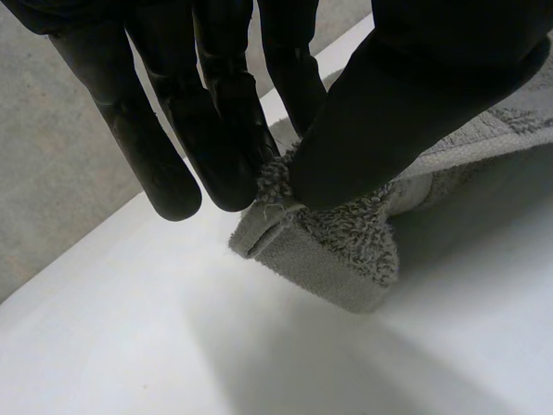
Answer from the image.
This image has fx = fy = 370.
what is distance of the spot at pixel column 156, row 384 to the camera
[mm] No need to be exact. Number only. 234
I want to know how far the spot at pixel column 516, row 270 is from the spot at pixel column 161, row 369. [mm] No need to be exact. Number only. 217
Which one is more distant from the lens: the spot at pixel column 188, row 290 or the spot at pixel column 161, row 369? spot at pixel column 188, row 290
